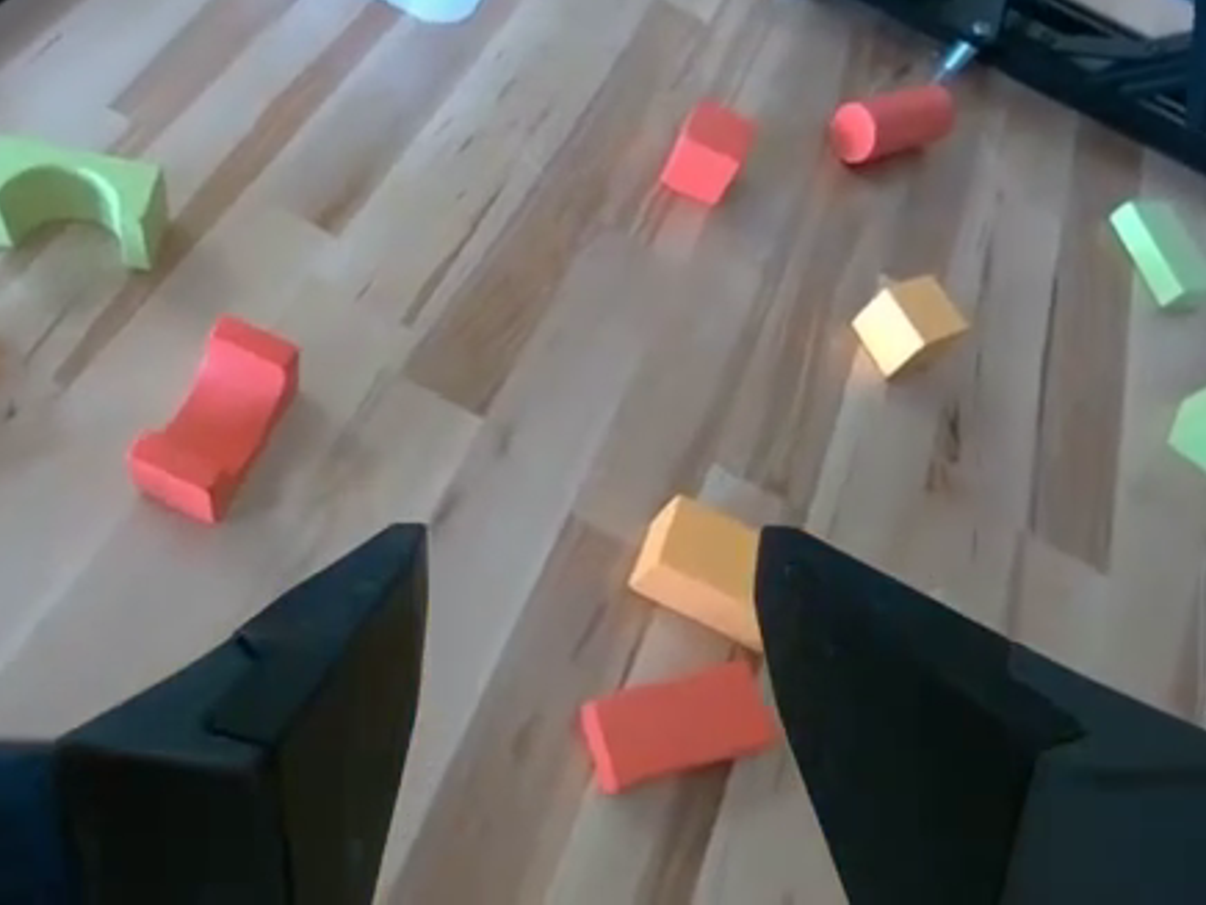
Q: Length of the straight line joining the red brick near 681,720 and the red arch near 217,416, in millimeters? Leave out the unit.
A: 188
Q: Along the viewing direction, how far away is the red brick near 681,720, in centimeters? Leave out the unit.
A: 29.4
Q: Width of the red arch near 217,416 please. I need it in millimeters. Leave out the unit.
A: 32
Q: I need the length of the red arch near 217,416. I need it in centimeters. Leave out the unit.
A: 6.8
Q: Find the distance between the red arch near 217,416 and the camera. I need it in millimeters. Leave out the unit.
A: 310
